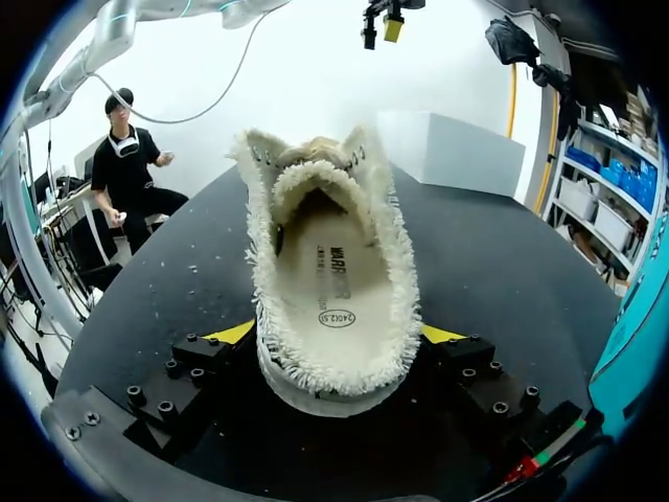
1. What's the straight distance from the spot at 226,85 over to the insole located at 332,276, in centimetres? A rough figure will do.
Best guess: 158 centimetres.
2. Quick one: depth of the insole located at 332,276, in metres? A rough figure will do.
Maybe 0.12 metres.
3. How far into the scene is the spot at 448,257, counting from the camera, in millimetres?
189 millimetres or so.
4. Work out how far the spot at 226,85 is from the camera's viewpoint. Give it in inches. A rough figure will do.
Looks like 40 inches.
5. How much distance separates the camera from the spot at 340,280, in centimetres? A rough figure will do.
Depth: 12 centimetres.
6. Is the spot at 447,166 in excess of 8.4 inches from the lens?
yes
